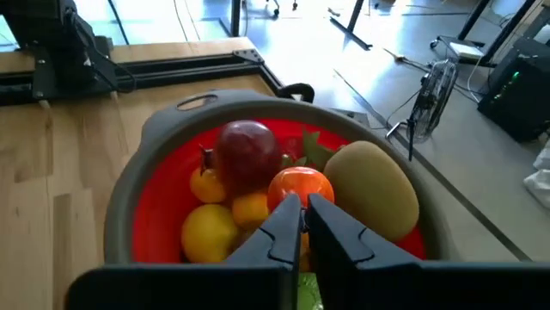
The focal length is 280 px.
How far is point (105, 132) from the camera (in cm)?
46.2
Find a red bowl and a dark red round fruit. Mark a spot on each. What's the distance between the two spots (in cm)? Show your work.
Red bowl: pixel (167, 202), depth ≈ 18.5 cm
Dark red round fruit: pixel (247, 149), depth ≈ 17.2 cm
Offset in the image plane ≈ 6.6 cm
Depth offset = 18.5 - 17.2 = 1.3 cm
Distance = √(offset in the image plane² + depth offset²) = √(6.6² + 1.3²) = 6.7 cm
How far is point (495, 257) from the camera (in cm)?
138.1
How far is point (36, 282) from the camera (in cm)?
30.0
